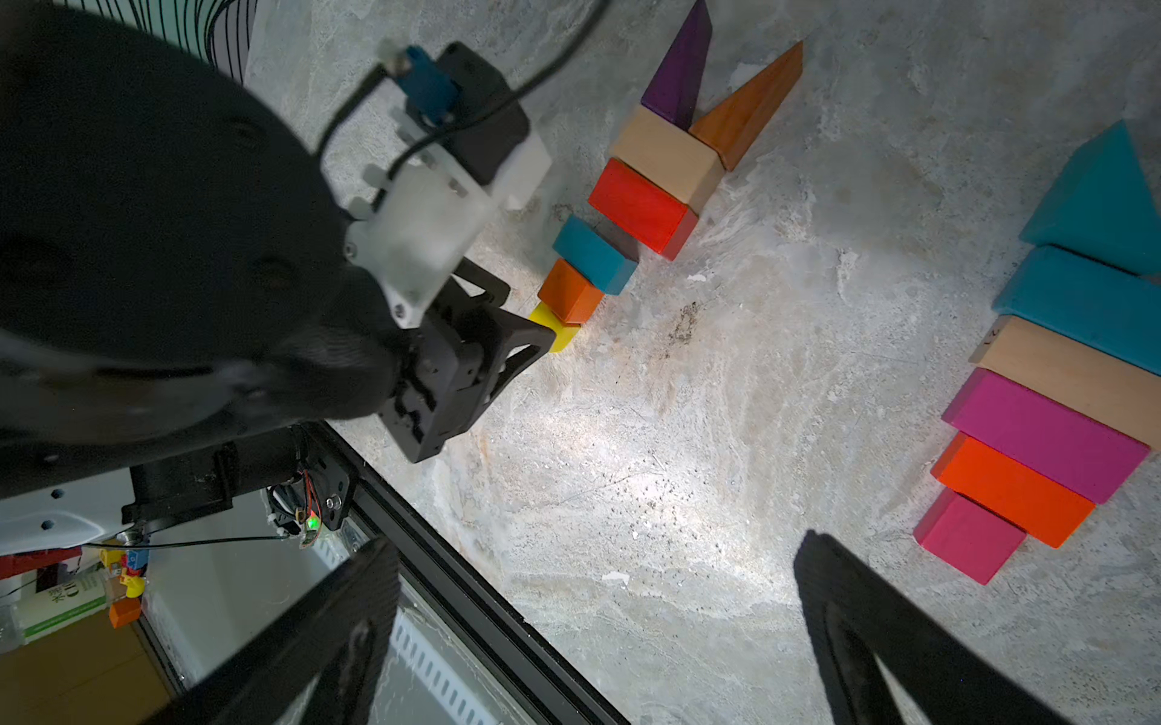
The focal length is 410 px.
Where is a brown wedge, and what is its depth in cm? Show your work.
Location: (751, 104)
Edge pixels: (711, 148), (802, 66)
Span in the image = √((802 − 711)² + (148 − 66)²) = 122 px
Physical span ≈ 6.4 cm
Distance = focal length × physical span ÷ span in the image = 410 × 6.4 ÷ 122 = 21.5 cm
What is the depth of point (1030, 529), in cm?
18.6
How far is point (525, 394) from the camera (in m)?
0.311
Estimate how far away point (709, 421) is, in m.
0.255
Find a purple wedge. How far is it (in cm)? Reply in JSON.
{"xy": [681, 61], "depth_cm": 23.7}
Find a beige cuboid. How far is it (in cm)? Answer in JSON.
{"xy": [669, 158], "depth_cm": 23.5}
